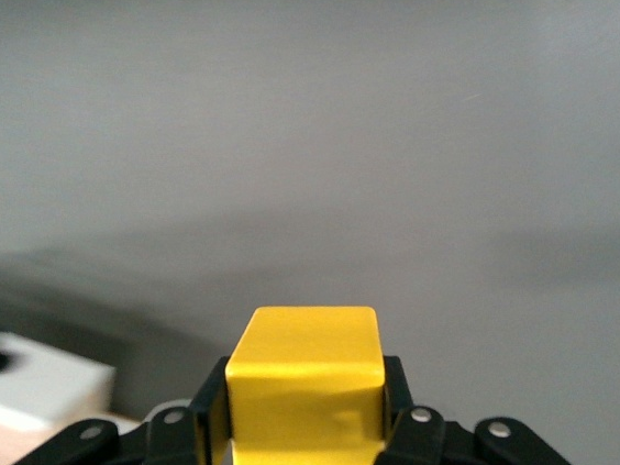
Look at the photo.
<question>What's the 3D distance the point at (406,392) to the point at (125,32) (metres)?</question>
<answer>About 0.415 metres.</answer>
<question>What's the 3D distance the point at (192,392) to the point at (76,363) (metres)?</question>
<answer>About 0.161 metres.</answer>
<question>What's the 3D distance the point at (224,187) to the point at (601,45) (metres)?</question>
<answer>About 0.358 metres.</answer>
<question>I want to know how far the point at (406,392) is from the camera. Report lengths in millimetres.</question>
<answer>I'd say 128 millimetres.</answer>
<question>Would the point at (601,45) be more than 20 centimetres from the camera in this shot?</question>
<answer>yes</answer>
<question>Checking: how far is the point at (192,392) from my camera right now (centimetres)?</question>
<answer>The depth is 52.8 centimetres.</answer>
